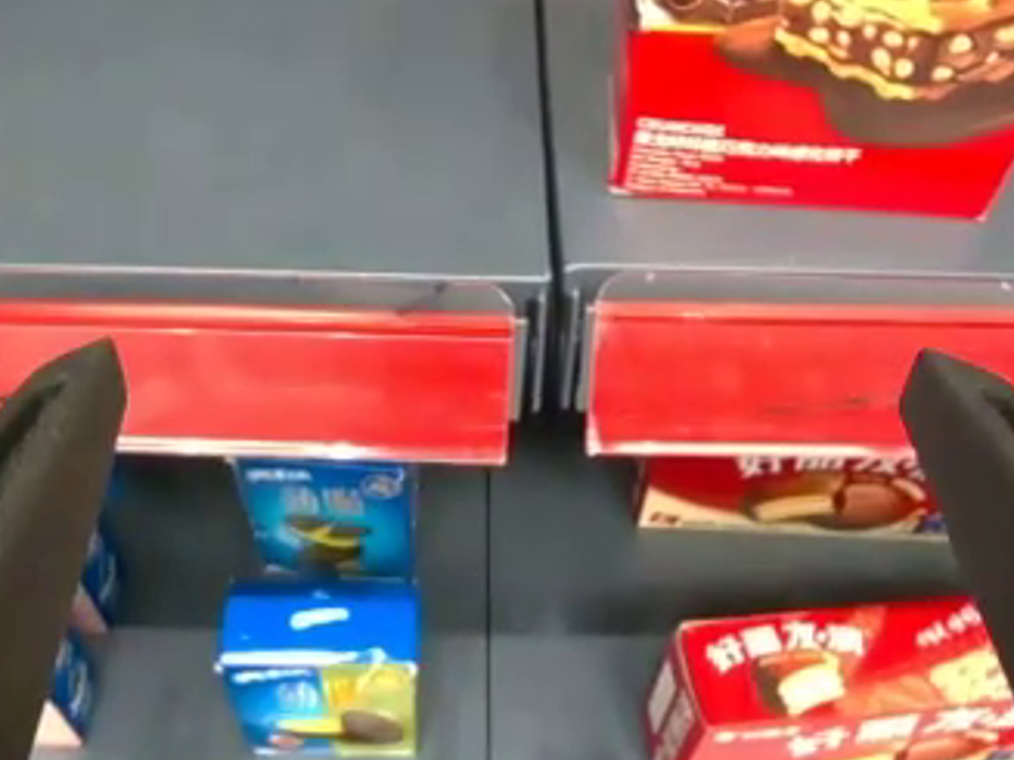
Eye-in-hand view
Check this for me: is the dark blue cracker box seen at (317,643) wider than 40 mm? Answer: Yes.
In which direction, left or right, would the dark blue cracker box seen at (317,643) need to slide to be horizontally centred in this wrist-camera image? Answer: right
